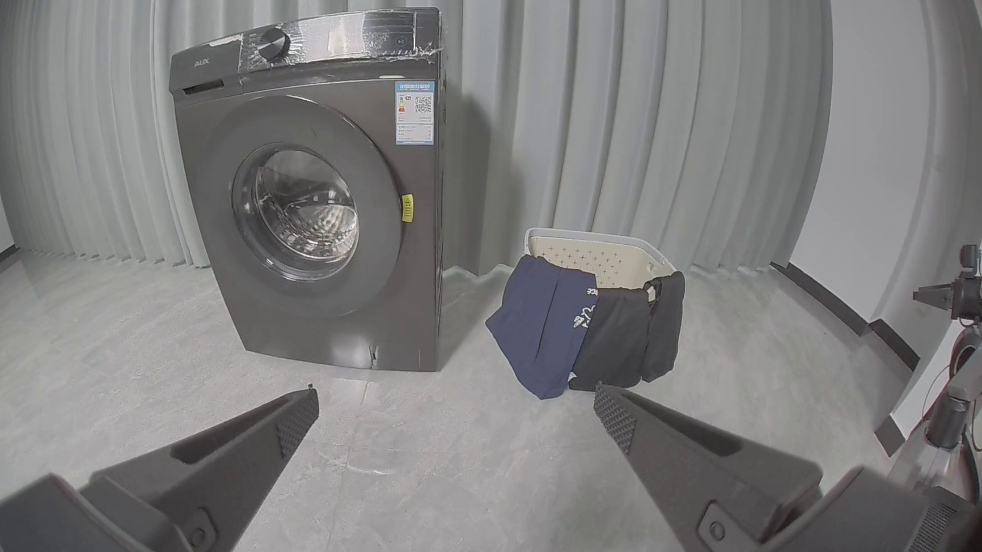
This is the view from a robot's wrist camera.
> If the gripper is at the image centre, which way, left or right, must it move in the image to reach the washing machine at (309, 122)?
Left
> If a gripper is opened to exactly fit the blue garment at (539, 325) and then used on the washing machine at (309, 122), would the opening be too narrow or too wide?
Too narrow
> If someone claimed the washing machine at (309, 122) is larger than the blue garment at (539, 325), would they be in error?
No
